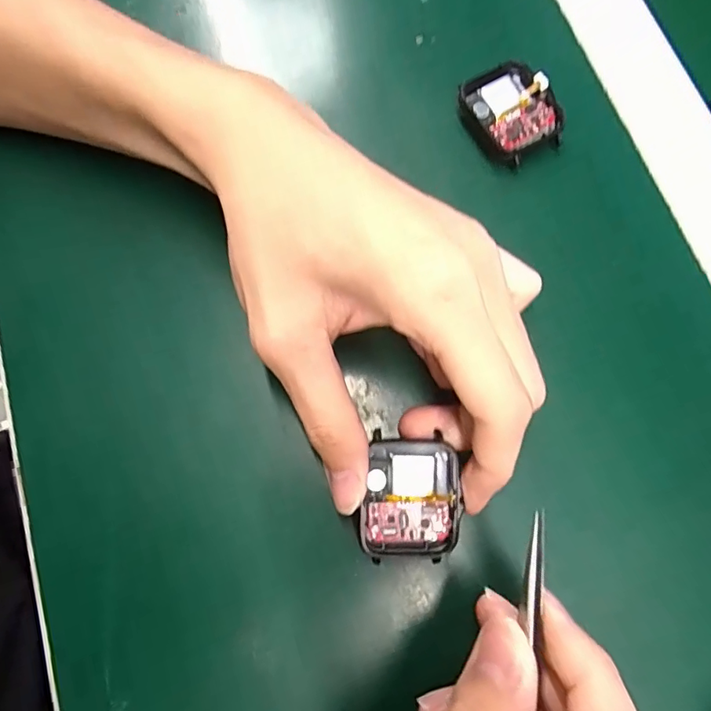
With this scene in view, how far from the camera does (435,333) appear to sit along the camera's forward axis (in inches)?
5.82

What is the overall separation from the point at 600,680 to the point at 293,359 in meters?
0.122

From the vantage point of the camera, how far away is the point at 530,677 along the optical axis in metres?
0.136

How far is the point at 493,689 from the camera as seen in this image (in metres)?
0.136

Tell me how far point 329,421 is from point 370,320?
0.122ft

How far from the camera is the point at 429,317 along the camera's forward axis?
14.6 centimetres

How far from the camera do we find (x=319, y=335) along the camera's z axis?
0.166 metres

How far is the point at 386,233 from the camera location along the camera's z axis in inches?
5.84

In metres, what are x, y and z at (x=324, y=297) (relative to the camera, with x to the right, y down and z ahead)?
(-0.010, -0.019, 0.162)

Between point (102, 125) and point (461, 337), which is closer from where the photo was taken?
point (461, 337)

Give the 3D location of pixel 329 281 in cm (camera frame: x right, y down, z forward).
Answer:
(-0.8, -2.3, 15.7)

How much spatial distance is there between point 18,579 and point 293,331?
0.307 meters

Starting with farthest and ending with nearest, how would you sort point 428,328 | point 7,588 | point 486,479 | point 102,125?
point 7,588
point 102,125
point 486,479
point 428,328

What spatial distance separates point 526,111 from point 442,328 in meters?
0.142

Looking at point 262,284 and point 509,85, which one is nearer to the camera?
point 262,284

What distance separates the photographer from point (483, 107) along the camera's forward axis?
0.742 ft

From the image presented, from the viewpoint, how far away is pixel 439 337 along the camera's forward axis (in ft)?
0.486

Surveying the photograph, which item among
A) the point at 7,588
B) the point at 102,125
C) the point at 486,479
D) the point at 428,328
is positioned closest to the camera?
the point at 428,328

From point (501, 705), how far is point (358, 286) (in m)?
0.121

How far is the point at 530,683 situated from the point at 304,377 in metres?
0.109

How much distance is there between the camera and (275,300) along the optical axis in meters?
0.164

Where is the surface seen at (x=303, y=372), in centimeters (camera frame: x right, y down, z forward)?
(-1.7, 0.6, 16.7)

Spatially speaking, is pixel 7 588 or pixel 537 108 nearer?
pixel 537 108
